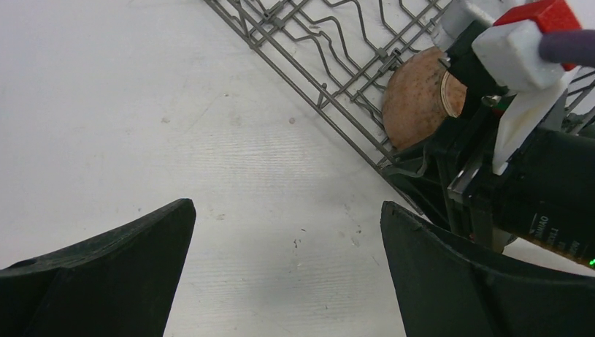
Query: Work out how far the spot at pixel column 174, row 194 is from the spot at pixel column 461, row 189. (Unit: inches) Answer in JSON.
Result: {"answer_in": 11.0}
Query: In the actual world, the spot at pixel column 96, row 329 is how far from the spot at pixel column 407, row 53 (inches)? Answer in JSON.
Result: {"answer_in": 14.4}
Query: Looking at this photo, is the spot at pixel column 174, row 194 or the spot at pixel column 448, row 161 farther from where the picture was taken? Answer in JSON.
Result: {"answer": "spot at pixel column 174, row 194"}
